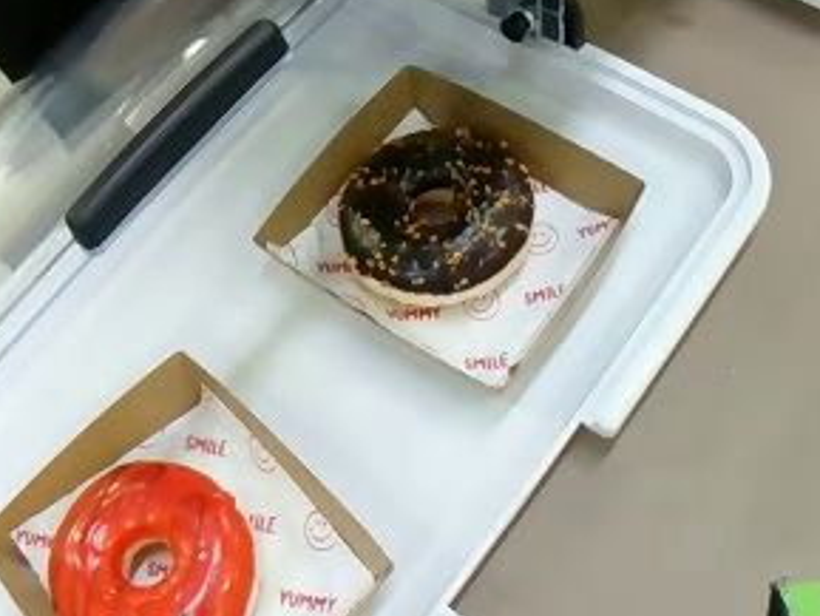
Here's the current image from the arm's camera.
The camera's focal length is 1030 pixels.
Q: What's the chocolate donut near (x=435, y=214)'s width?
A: 9.1 cm or so.
